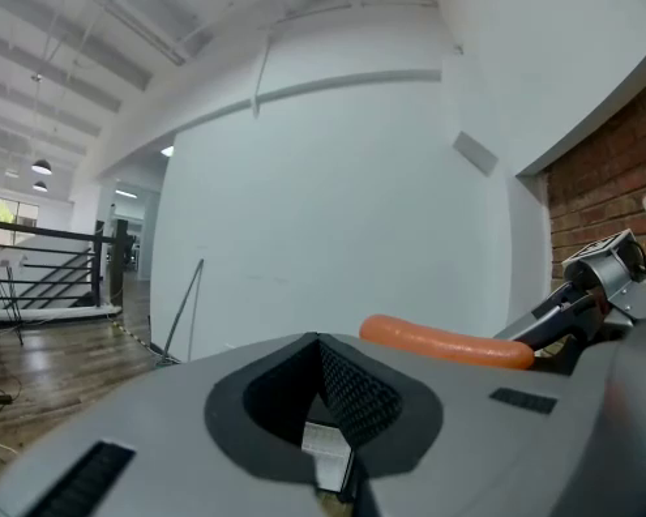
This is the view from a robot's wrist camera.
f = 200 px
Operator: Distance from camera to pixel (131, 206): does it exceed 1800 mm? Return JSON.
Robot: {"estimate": true}
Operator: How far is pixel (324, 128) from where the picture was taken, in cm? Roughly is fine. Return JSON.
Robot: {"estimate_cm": 99}
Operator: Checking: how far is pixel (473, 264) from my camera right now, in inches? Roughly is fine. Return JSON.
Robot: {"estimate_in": 31}
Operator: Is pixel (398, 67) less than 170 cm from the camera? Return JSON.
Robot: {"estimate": true}
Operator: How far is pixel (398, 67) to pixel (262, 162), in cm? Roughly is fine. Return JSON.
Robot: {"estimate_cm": 102}
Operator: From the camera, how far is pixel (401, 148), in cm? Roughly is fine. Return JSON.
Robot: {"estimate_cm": 88}
